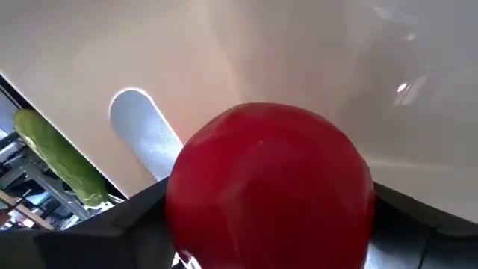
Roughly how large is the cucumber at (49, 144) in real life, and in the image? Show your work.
Actual size: about 15.3 cm
Endpoints: (17, 110), (104, 201)
Apparent size = sqrt((104 - 17)^2 + (201 - 110)^2) = 126 px
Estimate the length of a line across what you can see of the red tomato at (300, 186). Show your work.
Actual size: about 6.1 cm
Endpoints: (169, 186), (372, 186)
Apparent size = 372 - 169 = 203 px
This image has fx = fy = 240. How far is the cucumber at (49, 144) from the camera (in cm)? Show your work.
Depth = focal length * actual size / apparent size = 240 * 15.3 / 126 = 29.1 cm
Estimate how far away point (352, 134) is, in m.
0.129
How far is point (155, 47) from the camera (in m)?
0.144
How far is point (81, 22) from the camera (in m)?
0.154
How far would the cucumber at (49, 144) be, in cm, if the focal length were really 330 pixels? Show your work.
Depth = focal length * actual size / apparent size = 330 * 15.3 / 126 = 40.1 cm
